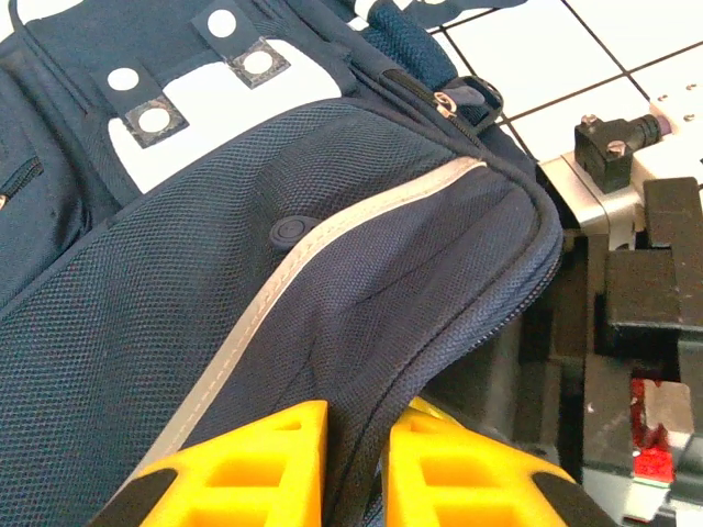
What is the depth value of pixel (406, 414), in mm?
83 millimetres

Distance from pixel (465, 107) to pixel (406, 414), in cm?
18.6 centimetres

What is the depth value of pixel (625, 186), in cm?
12.0 centimetres

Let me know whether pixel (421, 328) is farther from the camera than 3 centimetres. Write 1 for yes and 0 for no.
1

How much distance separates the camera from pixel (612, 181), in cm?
12.0 centimetres

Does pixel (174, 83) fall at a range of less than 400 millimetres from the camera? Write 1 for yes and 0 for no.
1

